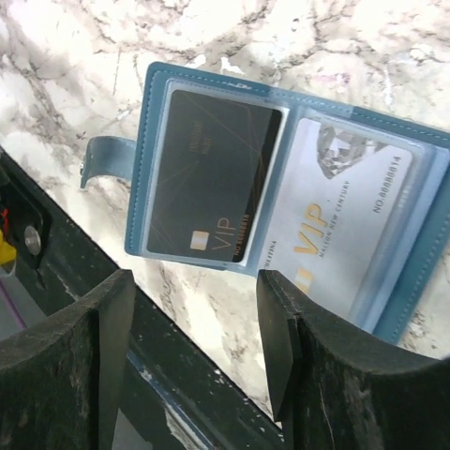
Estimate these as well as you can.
The black card seen at <221, 131> is approximately 5.3 centimetres in width.
From one end to the other, the black card seen at <221, 131> is roughly 8.5 centimetres.
The distance from the camera to the pale silvery card seen at <345, 171> is 17.8 centimetres.
